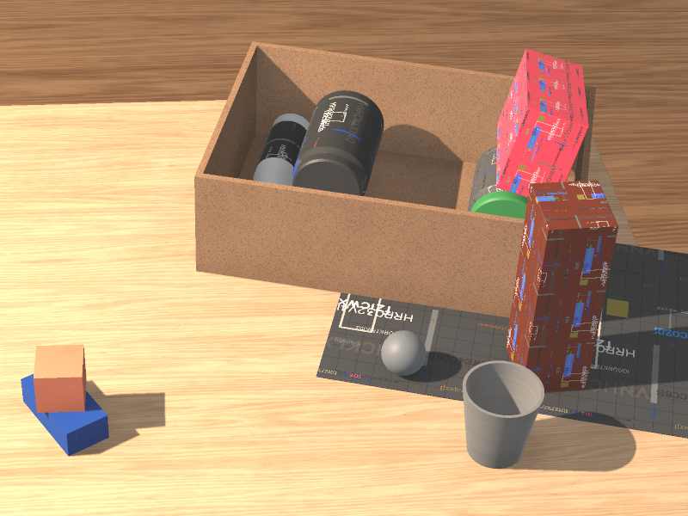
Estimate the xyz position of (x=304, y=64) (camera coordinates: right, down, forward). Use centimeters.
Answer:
(-4.4, -21.4, 172.4)

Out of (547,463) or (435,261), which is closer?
(547,463)

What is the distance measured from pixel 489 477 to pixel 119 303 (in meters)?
0.418

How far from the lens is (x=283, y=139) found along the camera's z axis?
1.705 metres

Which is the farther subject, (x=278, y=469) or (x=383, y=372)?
(x=383, y=372)

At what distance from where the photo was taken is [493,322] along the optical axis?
156.0 centimetres

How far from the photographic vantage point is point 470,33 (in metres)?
3.450

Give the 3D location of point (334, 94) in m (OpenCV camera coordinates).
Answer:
(-0.011, -0.177, 1.684)

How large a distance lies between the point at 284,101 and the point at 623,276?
0.430 metres

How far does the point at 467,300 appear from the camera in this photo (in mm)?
1563

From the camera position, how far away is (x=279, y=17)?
11.374 ft

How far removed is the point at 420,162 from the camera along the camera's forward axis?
176.3cm

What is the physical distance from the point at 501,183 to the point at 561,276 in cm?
17.8

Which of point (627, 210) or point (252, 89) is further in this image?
point (627, 210)

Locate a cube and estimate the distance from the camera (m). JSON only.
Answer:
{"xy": [59, 378], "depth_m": 1.371}

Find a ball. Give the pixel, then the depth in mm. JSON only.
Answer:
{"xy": [403, 353], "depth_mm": 1467}

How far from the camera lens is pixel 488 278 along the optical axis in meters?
1.541

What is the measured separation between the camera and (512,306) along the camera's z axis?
4.916 ft

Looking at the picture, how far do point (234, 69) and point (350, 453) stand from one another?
6.499 ft
